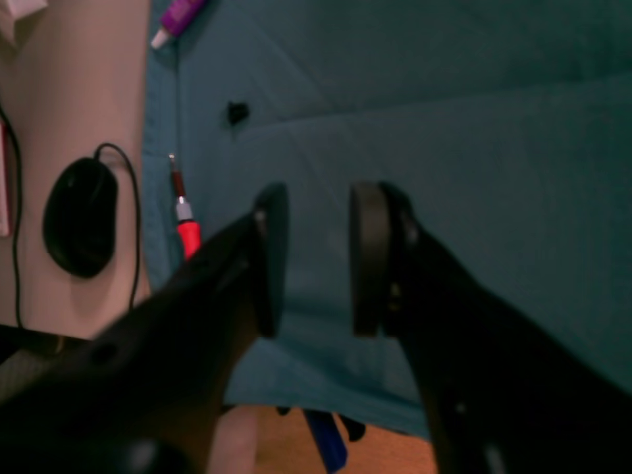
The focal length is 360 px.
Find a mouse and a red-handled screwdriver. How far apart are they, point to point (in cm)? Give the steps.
Mouse: at (79, 214), depth ≈ 30.4 cm
Red-handled screwdriver: at (187, 226), depth ≈ 26.3 cm
Offset in the image plane ≈ 11.0 cm
Depth offset = 30.4 − 26.3 = 4.1 cm
Total distance = √(offset in the image plane² + depth offset²) = √(11.0² + 4.1²) = 11.7 cm
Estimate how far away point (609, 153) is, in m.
0.165
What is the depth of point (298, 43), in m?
0.239
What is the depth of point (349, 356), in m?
0.220
